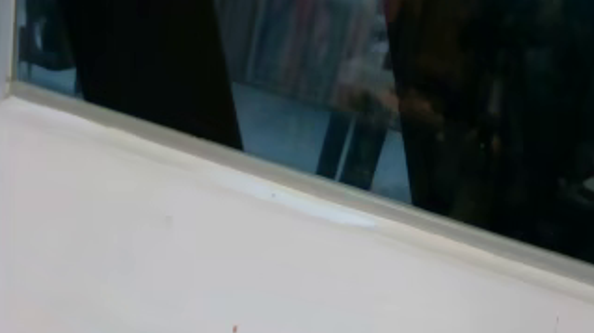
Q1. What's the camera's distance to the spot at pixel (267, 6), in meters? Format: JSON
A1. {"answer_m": 0.675}

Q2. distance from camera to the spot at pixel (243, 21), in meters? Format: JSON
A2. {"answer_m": 0.687}

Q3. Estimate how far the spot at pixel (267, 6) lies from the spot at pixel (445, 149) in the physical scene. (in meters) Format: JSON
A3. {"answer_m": 0.249}

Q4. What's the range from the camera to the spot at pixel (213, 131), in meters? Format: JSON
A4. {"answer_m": 0.732}

